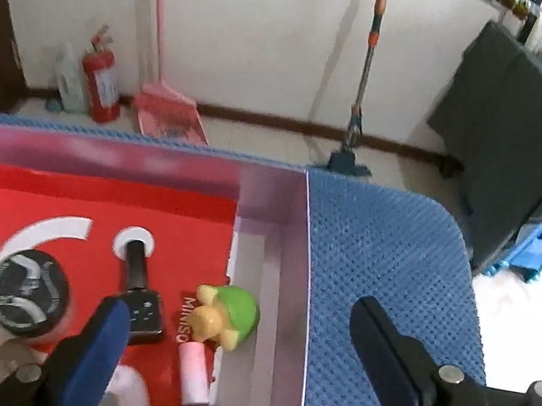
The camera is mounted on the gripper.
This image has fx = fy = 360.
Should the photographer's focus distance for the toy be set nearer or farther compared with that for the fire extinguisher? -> Nearer.
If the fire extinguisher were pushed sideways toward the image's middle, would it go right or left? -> Right.
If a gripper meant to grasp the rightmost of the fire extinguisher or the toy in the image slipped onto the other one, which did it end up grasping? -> The fire extinguisher.
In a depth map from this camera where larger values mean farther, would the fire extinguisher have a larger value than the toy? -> Yes.
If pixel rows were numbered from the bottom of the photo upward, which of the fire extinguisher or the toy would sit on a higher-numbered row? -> The fire extinguisher.
